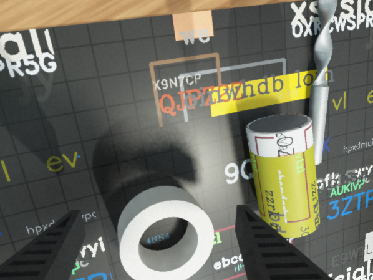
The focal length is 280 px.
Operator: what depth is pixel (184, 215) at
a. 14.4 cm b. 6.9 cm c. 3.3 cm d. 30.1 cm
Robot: a.
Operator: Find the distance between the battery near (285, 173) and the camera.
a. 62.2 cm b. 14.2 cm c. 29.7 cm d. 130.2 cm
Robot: b.
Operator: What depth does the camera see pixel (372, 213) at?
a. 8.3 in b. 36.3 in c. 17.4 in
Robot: a.
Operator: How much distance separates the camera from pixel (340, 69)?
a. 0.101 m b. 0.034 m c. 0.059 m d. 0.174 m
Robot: d.
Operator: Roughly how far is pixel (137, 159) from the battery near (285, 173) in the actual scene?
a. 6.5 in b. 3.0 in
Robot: b.
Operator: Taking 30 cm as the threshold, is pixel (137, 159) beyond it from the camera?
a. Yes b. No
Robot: b.
